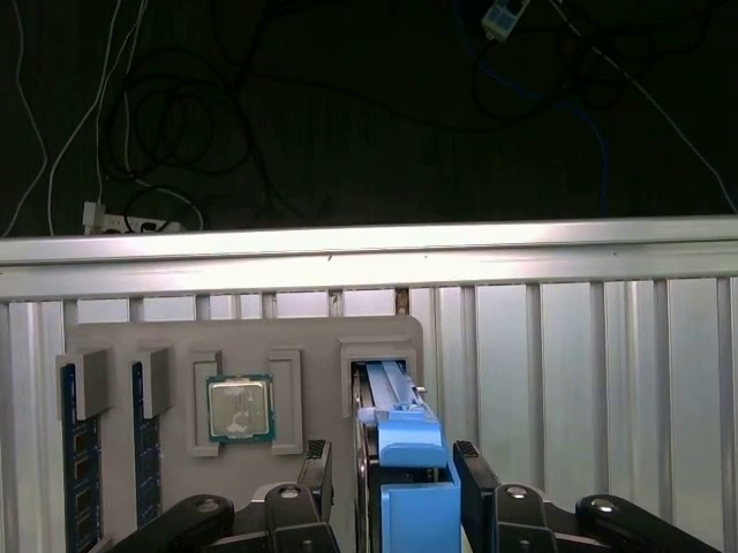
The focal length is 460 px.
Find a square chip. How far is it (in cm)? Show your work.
Location: (239, 400)
Opposite edges: (239, 376), (241, 440)
Span in the image = √((241 − 239)² + (440 − 376)²) = 64 px
Actual span ≈ 3.7 cm
Distance from the camera = focal length × actual span / span in the image = 460 × 3.7 / 64 = 26.6 cm
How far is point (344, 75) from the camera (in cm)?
110.0
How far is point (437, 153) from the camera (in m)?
1.11
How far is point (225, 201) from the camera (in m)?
1.10
